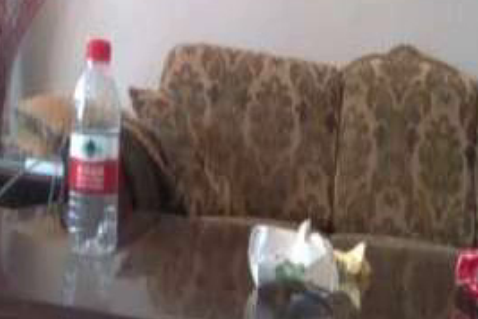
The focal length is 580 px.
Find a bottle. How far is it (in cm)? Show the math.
Position in the image: (93, 160)
Edge pixels: (70, 146), (119, 146)
Size in the image = 119 - 70 = 49 px
Real size ≈ 6.0 cm
Distance = focal length · real size / size in the image = 580 · 6.0 / 49 = 71.0 cm
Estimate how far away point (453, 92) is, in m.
2.28
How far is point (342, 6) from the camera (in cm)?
261.7
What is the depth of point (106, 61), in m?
0.75
